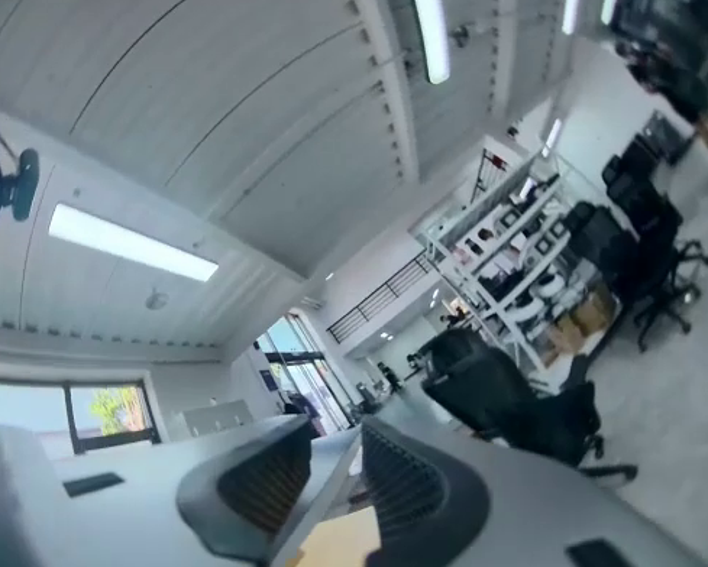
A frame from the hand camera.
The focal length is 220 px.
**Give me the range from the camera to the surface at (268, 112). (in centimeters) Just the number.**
120.2

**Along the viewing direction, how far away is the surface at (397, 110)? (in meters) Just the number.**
1.678

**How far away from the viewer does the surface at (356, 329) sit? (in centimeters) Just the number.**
410.8

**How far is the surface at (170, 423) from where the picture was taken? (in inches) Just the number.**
55.7

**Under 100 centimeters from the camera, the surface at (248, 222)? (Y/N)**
N.

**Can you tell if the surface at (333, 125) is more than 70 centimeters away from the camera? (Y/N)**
Y.

